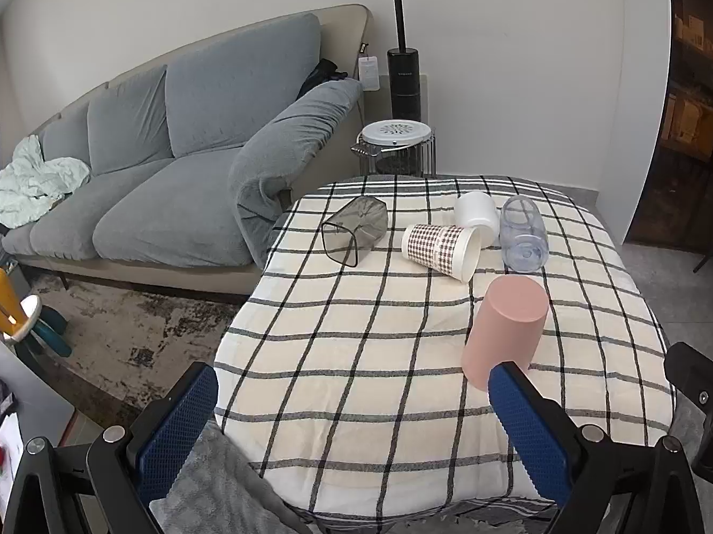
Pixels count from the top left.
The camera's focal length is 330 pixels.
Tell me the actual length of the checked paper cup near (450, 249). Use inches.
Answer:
about 4.2 in
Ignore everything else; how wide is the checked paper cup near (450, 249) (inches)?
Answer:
about 2.3 in
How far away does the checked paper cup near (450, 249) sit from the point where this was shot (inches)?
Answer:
about 15.4 in
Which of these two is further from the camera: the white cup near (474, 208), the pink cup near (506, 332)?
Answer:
the white cup
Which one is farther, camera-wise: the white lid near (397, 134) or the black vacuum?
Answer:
the black vacuum
